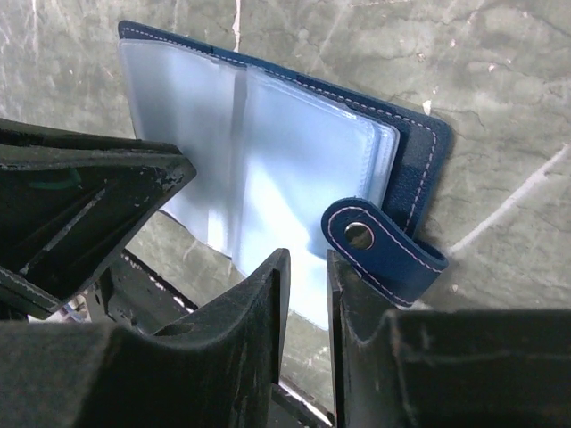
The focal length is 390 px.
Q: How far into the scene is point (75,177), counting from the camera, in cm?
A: 15.8 centimeters
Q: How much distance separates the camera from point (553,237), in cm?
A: 10.2 centimeters
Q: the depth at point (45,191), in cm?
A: 15.3 centimeters
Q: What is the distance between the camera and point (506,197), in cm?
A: 10.8 centimeters
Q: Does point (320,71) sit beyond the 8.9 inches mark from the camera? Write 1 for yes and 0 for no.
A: 0
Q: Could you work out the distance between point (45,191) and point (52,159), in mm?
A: 14 millimeters
